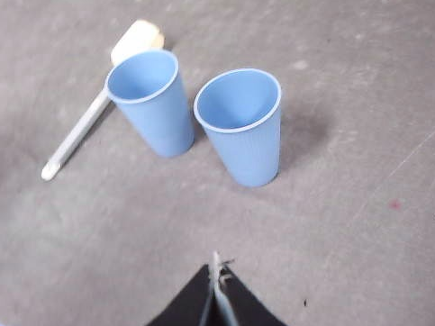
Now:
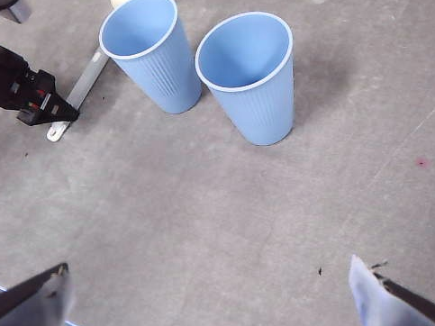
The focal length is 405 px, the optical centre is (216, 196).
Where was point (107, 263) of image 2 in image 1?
[95, 295]
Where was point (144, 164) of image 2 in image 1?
[137, 201]
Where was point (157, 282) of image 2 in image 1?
[145, 314]
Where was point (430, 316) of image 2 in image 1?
on the gripper
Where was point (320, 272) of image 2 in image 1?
[305, 303]
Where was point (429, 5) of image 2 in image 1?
[396, 74]
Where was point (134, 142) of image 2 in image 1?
[128, 182]
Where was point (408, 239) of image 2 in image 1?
[386, 274]
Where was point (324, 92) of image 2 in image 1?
[306, 142]
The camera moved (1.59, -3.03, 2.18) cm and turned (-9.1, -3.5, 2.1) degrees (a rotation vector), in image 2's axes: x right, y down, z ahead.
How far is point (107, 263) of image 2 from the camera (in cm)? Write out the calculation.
Same point in image 1: (95, 295)
Lens distortion: small
Corrected for the turn = (95, 295) rotated by (9.1, 3.5, -2.1) degrees = (127, 232)
Shift in y = 232 - 263 = -31 px
Pixels from centre = 232 - 196 = 36 px
Depth = (focal length · move down - pixels from centre · move ahead) / shift = (405 · (-3.03) - 36 · 2.18) / (-31) = (-1227.15 - 78.48) / (-31) = -1305.63 / (-31) = 42.1 cm
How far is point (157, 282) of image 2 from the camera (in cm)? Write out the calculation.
Same point in image 1: (145, 314)
Lens distortion: small
Corrected for the turn = (145, 314) rotated by (9.1, 3.5, -2.1) degrees = (175, 248)
Shift in y = 248 - 282 = -34 px
Pixels from centre = 248 - 196 = 52 px
Depth = (focal length · move down - pixels from centre · move ahead) / shift = (405 · (-3.03) - 52 · 2.18) / (-34) = (-1227.15 - 113.36) / (-34) = -1340.51 / (-34) = 39.4 cm
